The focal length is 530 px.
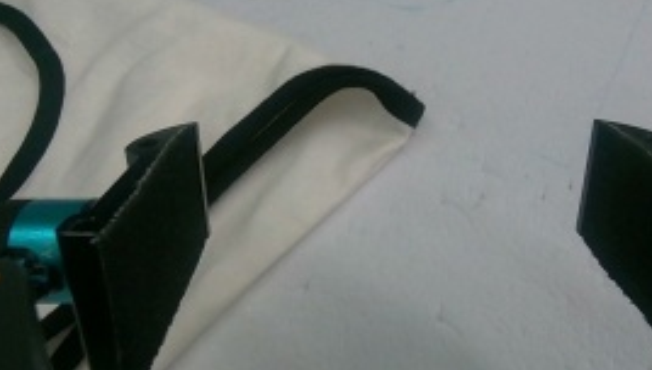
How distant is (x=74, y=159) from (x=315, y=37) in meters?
0.105

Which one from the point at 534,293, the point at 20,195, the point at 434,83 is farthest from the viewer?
the point at 434,83

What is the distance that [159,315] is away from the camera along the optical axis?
0.085m

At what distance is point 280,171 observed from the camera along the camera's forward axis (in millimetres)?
176

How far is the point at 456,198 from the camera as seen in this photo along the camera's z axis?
16.7cm

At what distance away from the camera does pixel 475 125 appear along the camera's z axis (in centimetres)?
18.6

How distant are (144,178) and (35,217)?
0.016 metres

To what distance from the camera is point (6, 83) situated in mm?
211

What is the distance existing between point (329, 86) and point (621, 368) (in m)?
0.119

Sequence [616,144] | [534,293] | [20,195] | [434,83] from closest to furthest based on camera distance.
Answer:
[616,144], [534,293], [20,195], [434,83]

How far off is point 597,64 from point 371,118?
0.310 feet

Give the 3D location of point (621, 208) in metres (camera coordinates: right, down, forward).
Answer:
(0.051, 0.004, 0.089)

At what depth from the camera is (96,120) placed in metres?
0.195

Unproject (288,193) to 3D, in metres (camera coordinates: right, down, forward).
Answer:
(-0.012, 0.003, 0.170)

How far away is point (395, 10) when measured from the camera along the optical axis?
0.757 feet

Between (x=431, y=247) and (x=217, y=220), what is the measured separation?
0.066m

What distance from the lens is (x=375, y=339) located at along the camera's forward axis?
0.141 meters

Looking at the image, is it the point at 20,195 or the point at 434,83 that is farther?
the point at 434,83

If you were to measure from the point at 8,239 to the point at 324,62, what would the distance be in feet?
0.493

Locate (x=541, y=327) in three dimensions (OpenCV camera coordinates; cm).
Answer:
(5.7, 3.8, 14.0)

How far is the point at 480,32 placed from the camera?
218 mm

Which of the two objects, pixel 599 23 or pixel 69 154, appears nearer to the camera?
pixel 69 154

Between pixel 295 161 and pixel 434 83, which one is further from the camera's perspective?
pixel 434 83
